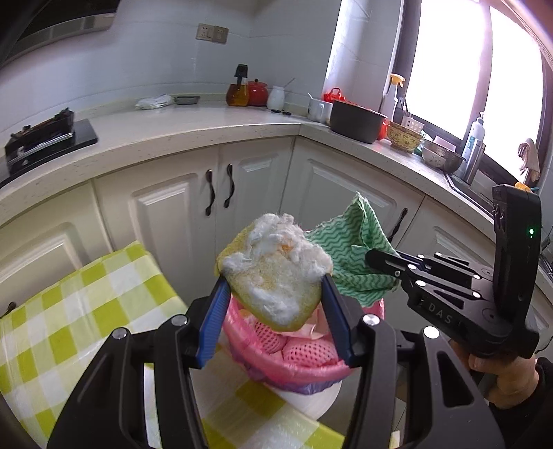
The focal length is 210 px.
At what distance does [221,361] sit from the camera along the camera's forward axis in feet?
0.783

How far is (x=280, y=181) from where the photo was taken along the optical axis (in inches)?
29.23

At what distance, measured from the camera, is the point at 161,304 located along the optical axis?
0.933 ft

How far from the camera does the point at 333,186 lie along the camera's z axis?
655mm

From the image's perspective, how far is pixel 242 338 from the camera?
0.204 metres

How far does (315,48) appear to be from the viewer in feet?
2.147

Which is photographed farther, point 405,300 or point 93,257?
point 405,300

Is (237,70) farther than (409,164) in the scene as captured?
Yes

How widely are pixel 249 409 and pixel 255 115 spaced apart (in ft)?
2.302

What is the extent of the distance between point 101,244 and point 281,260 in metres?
0.412

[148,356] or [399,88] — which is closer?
[148,356]

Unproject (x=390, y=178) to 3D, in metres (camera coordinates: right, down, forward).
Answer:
(0.318, -0.137, 0.521)

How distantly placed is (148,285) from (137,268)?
0.152ft

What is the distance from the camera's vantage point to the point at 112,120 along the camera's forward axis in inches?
17.07

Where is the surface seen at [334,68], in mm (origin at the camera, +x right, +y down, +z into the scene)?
(257, -692, 713)

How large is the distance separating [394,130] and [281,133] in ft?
1.427

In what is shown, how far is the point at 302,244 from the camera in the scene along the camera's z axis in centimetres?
12.3
